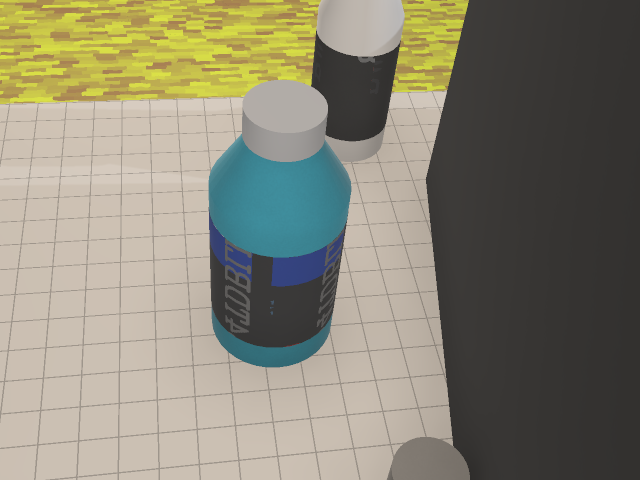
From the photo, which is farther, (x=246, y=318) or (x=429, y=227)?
(x=429, y=227)

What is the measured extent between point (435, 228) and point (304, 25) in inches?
54.85

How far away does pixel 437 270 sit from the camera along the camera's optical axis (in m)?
0.39

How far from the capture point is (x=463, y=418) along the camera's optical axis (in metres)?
0.32

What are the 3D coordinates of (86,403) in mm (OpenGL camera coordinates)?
(-96, -67, -334)

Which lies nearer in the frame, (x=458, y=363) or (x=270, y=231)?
(x=270, y=231)

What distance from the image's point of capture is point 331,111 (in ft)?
1.40

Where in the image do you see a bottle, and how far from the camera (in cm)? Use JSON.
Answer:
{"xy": [277, 228], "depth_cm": 29.1}

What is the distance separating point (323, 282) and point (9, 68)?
1.39 m

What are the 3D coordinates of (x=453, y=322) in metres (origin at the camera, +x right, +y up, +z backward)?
(0.058, -0.036, -0.351)

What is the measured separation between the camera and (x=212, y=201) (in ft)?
0.99

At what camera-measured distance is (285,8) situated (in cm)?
176.2

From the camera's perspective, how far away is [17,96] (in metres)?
1.48

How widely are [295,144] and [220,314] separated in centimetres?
9.8

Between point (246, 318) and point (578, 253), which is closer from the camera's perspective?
point (578, 253)

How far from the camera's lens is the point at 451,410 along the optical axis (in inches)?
13.49

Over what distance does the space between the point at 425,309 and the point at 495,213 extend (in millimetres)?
100

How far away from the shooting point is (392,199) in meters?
0.43
